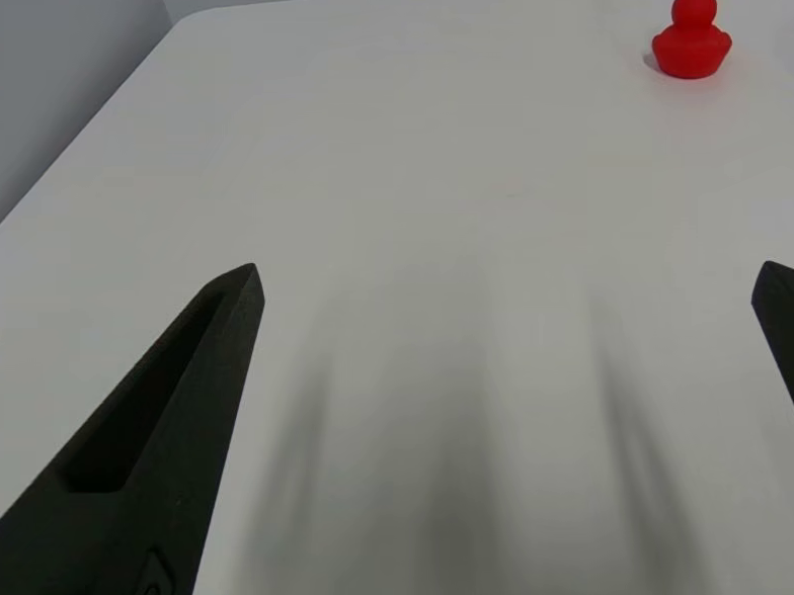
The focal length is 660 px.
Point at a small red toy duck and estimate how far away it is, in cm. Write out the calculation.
Location: (689, 48)
Edge pixels: (674, 24), (726, 53)
Span in the image = √((726 - 674)² + (53 - 24)²) = 60 px
Physical span ≈ 3.5 cm
Distance = focal length · physical span / span in the image = 660 · 3.5 / 60 = 38.5 cm
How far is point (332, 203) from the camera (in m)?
0.329
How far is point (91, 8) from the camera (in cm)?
46.6
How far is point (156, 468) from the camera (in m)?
0.076
